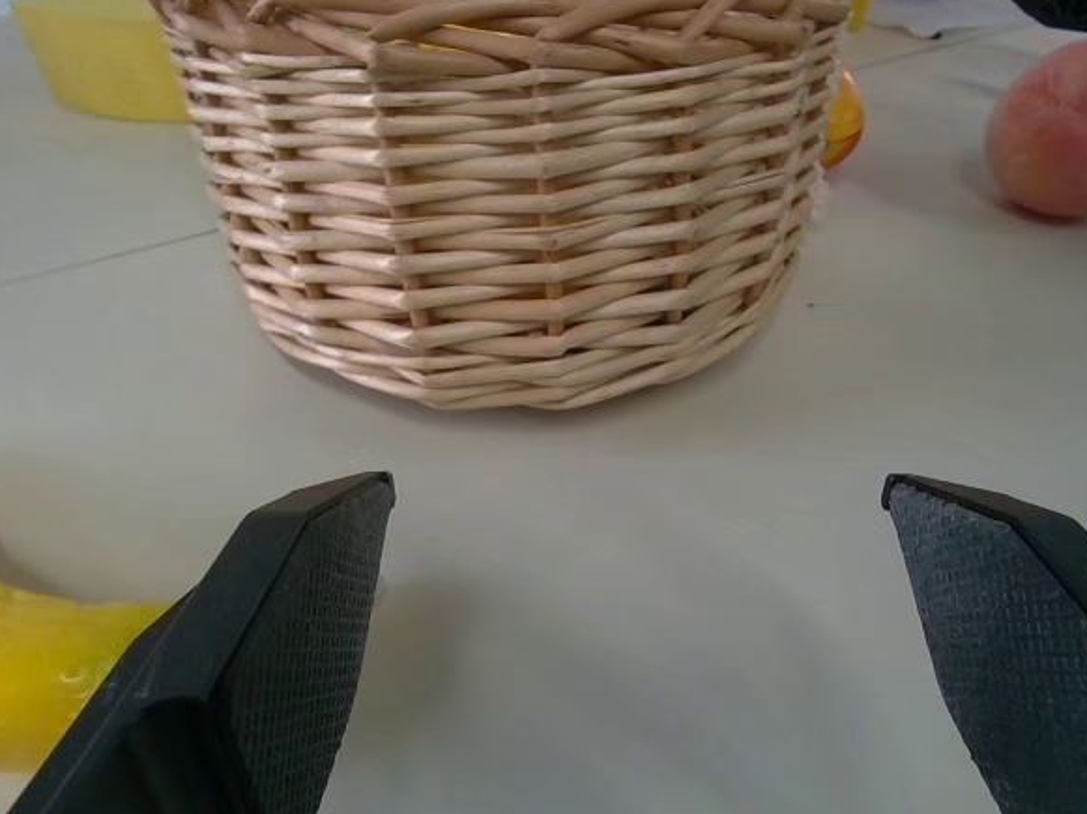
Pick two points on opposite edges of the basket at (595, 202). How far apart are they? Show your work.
True size ≈ 16.5 cm
Edges: (217, 202), (812, 202)
Size in pixels = 812 − 217 = 595 px
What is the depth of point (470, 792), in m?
0.128
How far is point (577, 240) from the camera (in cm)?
16.4
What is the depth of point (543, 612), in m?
0.161
